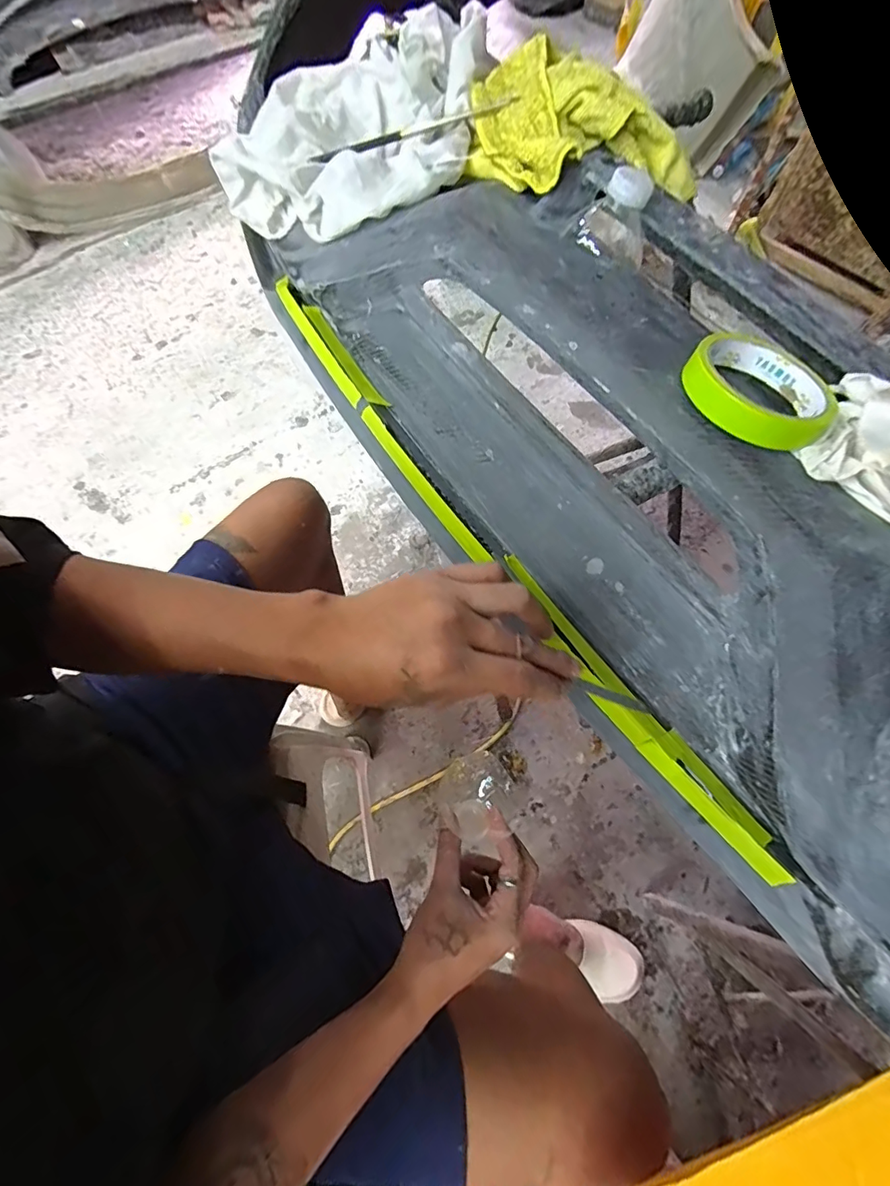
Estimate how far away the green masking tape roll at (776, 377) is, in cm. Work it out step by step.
Opposite edges: (688, 359), (829, 429)
Physical span ≈ 10.2 cm
Apparent span = √((829 − 688)² + (429 − 359)²) = 157 px
Focal length ≈ 480 px
Depth = focal length × physical span ÷ apparent span = 480 × 10.2 ÷ 157 = 31.2 cm
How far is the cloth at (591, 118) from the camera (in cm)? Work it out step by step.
Opposite edges: (465, 168), (692, 168)
Physical span ≈ 19.7 cm
Apparent span = 692 − 465 = 227 px
Depth = focal length × physical span ÷ apparent span = 480 × 19.7 ÷ 227 = 41.7 cm
